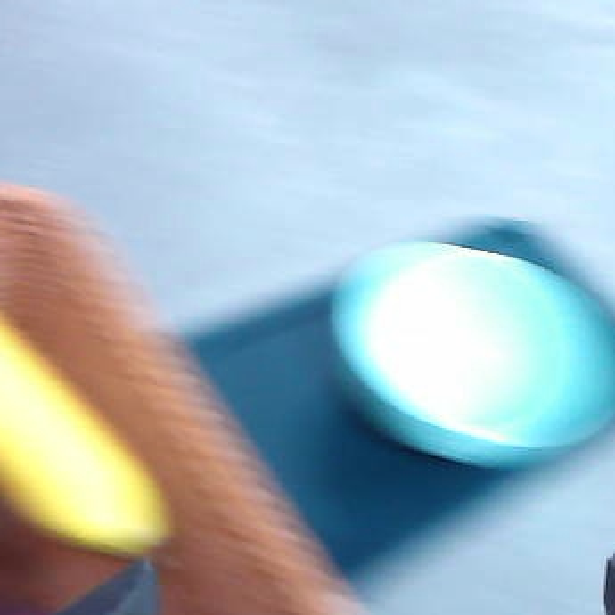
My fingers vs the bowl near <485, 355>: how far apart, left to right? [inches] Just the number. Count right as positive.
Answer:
2.1
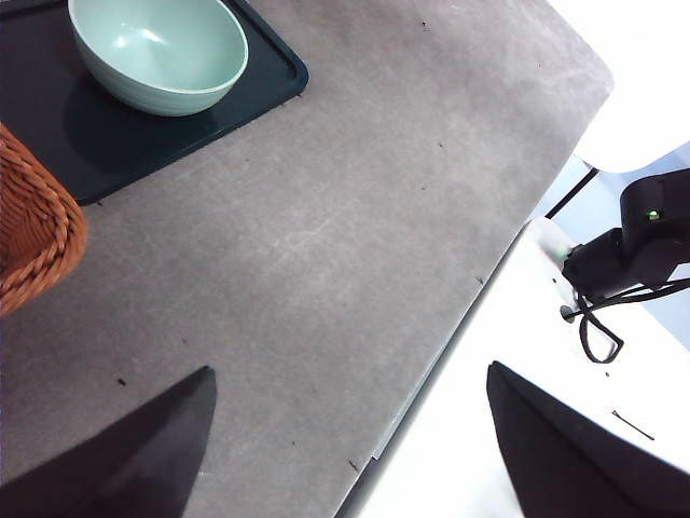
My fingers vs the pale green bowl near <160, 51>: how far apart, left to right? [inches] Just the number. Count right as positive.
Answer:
-6.3
